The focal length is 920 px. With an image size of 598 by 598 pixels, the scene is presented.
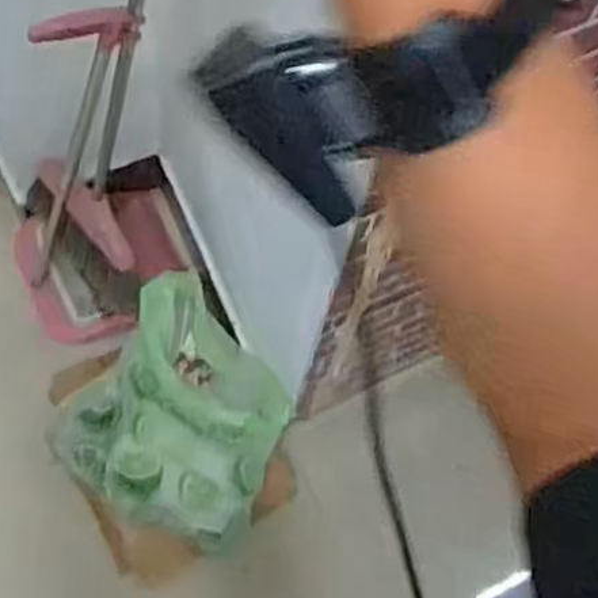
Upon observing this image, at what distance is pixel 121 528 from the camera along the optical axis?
4.437 feet

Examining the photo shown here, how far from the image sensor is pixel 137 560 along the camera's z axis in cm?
138.5

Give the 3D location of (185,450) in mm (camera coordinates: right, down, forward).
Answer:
(-161, 211, 1309)

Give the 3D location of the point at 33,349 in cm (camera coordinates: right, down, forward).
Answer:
(-52.7, 9.9, 181.5)

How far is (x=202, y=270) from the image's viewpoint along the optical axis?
5.194ft

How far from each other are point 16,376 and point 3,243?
0.272m

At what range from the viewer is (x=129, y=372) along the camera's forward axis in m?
1.337

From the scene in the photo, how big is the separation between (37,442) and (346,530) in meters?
0.639

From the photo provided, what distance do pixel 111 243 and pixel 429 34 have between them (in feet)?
3.775

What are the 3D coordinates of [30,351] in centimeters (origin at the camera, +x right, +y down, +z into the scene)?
(-53.2, 10.4, 181.3)

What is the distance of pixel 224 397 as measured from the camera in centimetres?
135.9

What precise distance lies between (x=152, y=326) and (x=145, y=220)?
0.841ft

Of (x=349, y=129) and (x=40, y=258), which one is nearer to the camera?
(x=349, y=129)

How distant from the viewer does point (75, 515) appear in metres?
1.746

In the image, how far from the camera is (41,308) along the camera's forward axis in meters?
1.487

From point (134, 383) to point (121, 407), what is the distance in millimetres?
46

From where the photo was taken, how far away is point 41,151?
140.4 cm

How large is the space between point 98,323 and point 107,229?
0.694ft

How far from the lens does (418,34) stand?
253 millimetres
